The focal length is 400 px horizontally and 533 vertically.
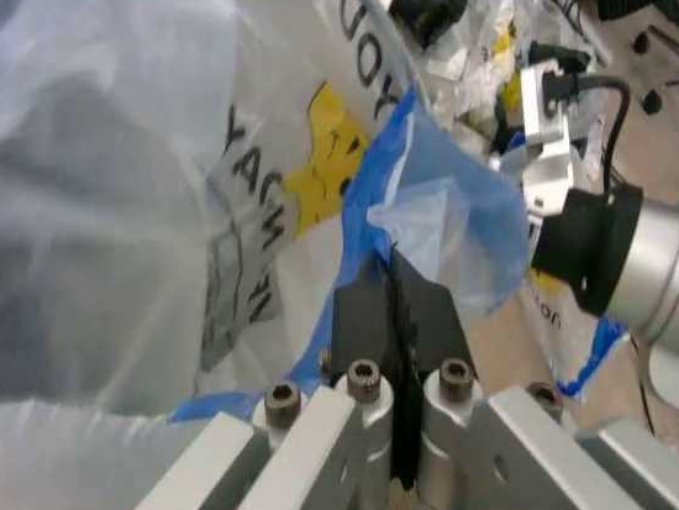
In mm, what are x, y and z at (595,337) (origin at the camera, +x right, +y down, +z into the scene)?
(500, 121, 760)

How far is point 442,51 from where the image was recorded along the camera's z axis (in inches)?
35.10

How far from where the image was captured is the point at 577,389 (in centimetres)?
76.9

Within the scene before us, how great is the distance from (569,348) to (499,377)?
17.0 cm

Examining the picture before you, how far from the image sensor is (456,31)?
0.893 meters

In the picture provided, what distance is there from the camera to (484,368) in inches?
30.10

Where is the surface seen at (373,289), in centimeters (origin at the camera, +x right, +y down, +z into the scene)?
(1.0, 0.8, 12.0)

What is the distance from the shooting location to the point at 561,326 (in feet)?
2.777

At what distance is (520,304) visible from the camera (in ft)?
2.858

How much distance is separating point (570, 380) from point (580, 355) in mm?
45

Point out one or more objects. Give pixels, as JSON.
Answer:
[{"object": "blue handle", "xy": [361, 216]}]

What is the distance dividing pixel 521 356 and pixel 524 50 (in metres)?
0.581

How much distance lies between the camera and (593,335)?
779 millimetres

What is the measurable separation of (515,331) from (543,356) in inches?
2.78

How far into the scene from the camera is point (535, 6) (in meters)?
0.992
